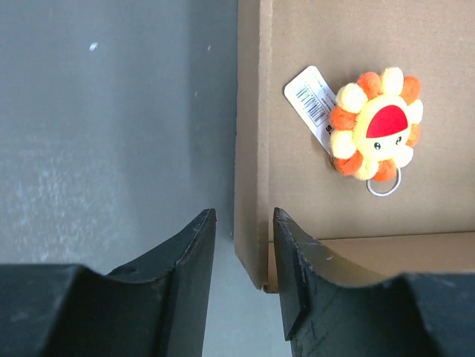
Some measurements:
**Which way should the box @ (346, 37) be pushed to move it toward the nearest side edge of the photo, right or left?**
right

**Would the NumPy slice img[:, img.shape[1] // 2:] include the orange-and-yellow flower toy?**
yes

